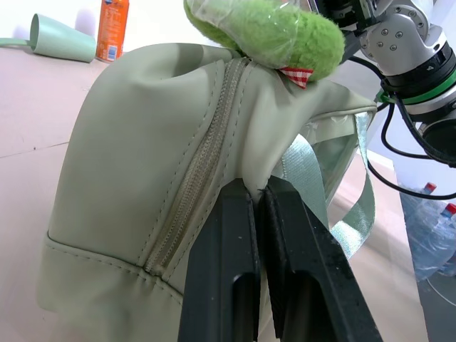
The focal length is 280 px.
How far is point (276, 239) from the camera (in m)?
0.07
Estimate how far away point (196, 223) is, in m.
0.10
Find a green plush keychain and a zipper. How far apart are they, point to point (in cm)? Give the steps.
Green plush keychain: at (283, 37), depth ≈ 9.1 cm
Zipper: at (194, 188), depth ≈ 9.8 cm
Offset in the image plane ≈ 5.8 cm
Depth offset = 9.8 − 9.1 = 0.7 cm
Distance = √(offset in the image plane² + depth offset²) = √(5.8² + 0.7²) = 5.8 cm
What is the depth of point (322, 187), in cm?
11.4
